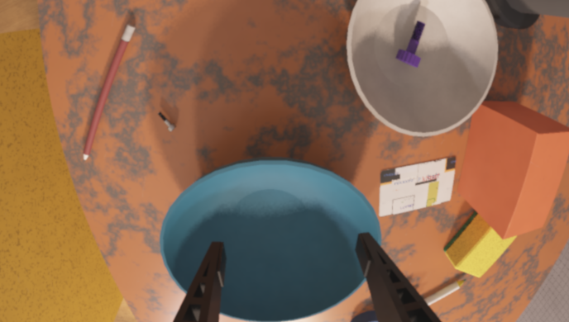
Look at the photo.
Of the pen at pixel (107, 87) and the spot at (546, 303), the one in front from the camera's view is the pen at pixel (107, 87).
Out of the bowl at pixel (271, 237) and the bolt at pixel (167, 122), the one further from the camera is the bowl.
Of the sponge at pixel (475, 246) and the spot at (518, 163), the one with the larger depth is the sponge at pixel (475, 246).
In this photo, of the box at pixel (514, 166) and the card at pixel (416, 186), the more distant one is the card.
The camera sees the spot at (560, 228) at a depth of 34.5 cm.
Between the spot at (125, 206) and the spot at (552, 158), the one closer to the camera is the spot at (552, 158).
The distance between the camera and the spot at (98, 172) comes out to 24.8 cm.
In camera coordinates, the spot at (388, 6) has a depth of 19.6 cm.
